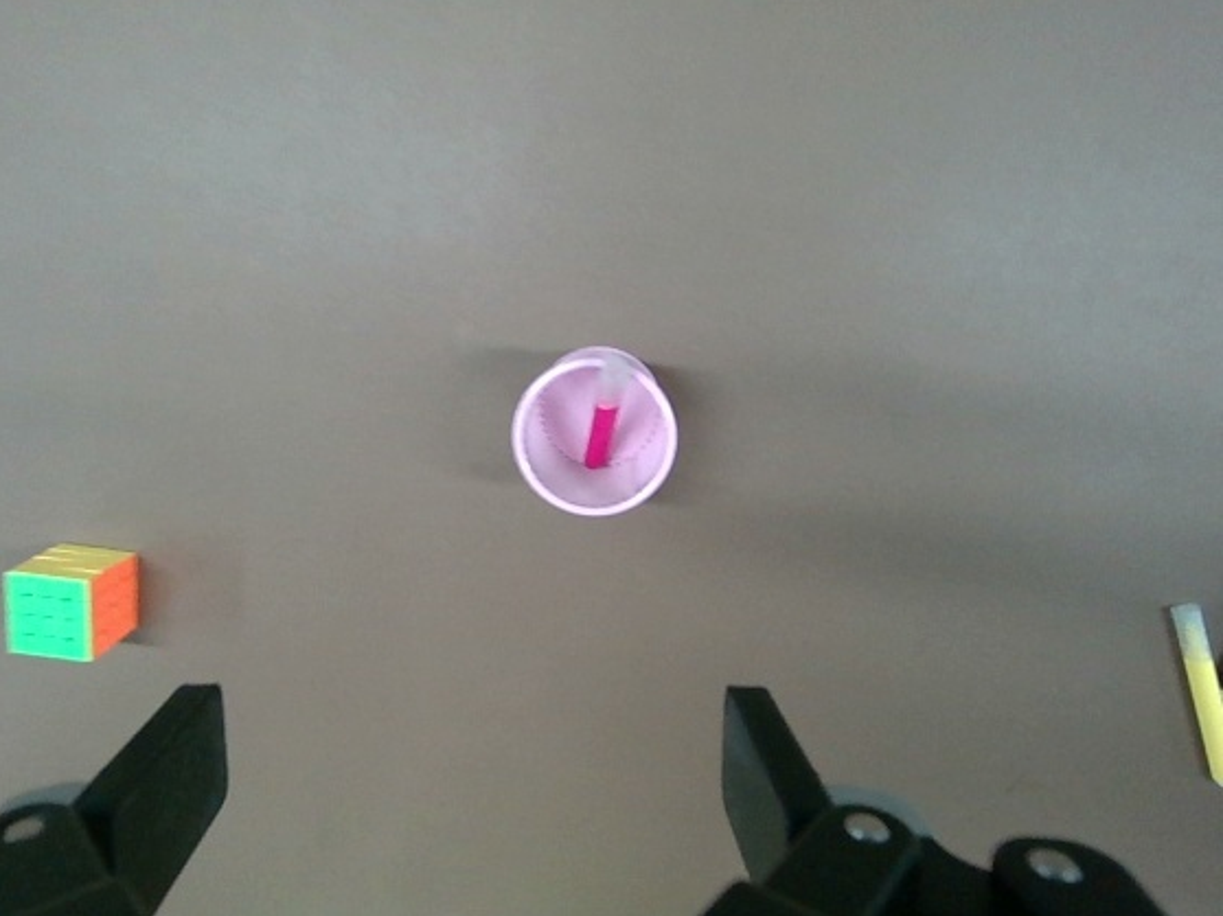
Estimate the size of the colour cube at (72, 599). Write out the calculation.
Physical span: about 8.3 cm
Edges: (72, 546), (72, 660)
Apparent span = 660 - 546 = 114 px
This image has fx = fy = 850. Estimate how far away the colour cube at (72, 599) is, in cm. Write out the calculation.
Depth = focal length * physical span / apparent span = 850 * 8.3 / 114 = 61.9 cm
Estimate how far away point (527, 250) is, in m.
0.554
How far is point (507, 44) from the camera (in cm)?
53.2
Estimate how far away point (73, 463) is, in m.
0.616
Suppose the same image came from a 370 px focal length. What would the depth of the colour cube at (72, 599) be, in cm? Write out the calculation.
Depth = focal length * physical span / apparent span = 370 * 8.3 / 114 = 26.9 cm
